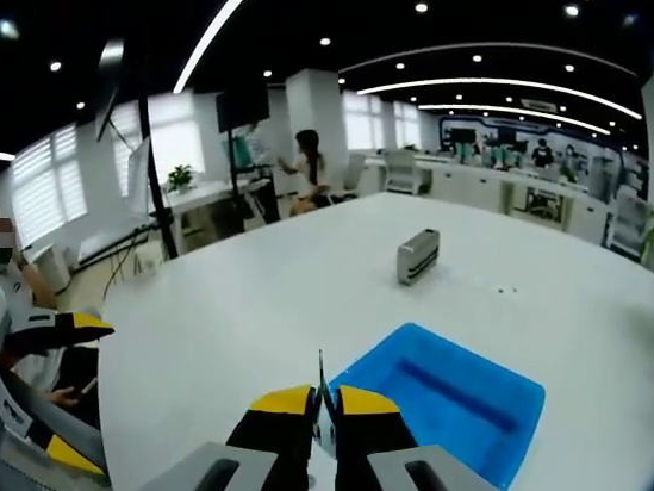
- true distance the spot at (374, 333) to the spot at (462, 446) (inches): 7.3
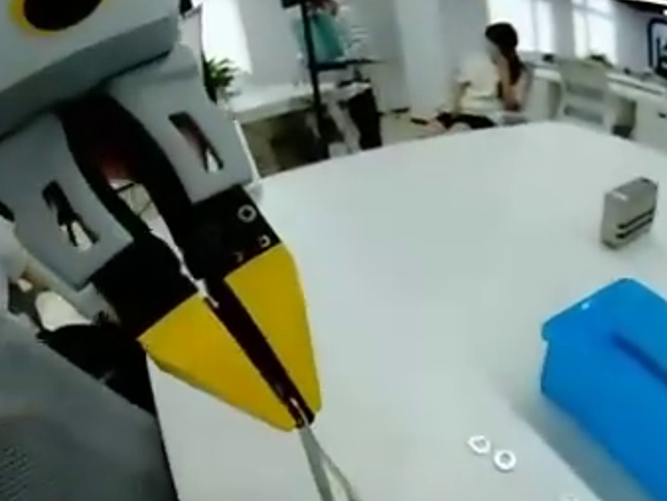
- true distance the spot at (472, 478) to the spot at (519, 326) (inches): 6.0
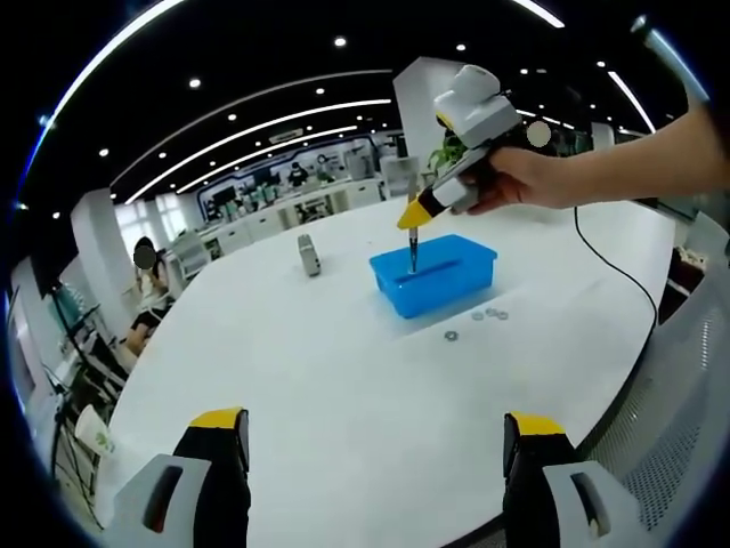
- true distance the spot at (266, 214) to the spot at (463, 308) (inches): 103.4
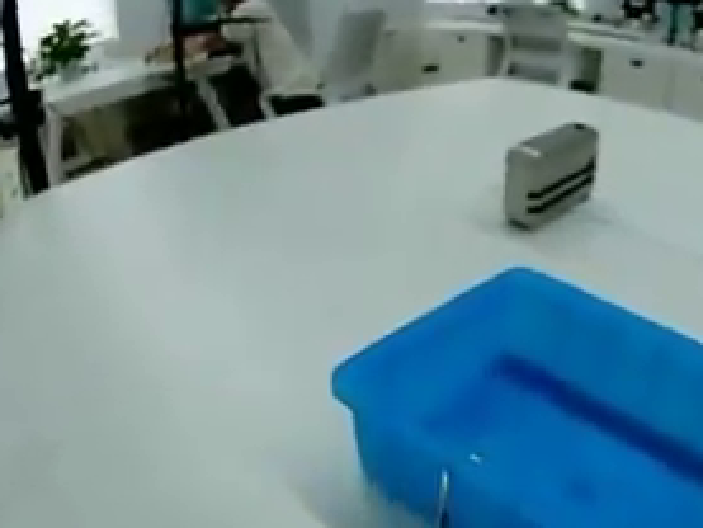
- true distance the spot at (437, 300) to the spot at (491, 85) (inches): 33.0
